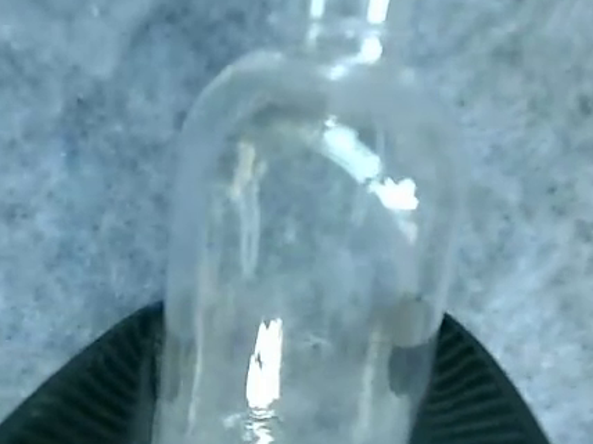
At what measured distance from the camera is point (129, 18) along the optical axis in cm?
10.3

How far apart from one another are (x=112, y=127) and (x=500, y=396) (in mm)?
77

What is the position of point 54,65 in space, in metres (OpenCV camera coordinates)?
(-0.041, -0.027, 0.104)

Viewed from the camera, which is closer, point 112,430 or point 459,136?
point 112,430

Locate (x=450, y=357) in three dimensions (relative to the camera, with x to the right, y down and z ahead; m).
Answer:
(0.026, 0.023, 0.110)

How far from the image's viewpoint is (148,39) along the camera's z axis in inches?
4.10

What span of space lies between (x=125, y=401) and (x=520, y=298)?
0.076m

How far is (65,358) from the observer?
0.119 metres

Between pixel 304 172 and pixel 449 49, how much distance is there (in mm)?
34

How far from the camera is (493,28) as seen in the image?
110 mm

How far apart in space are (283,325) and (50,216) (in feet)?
0.153

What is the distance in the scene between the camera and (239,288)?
111 mm

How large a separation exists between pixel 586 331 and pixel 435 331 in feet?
0.114

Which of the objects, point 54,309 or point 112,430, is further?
point 54,309

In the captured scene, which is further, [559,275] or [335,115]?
[559,275]

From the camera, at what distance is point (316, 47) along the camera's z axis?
10.1cm

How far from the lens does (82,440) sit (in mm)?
88

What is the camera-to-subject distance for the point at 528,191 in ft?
0.392

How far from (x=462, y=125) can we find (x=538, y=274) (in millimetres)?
34

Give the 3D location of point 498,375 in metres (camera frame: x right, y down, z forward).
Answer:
(0.032, 0.025, 0.104)

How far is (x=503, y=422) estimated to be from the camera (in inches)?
3.76
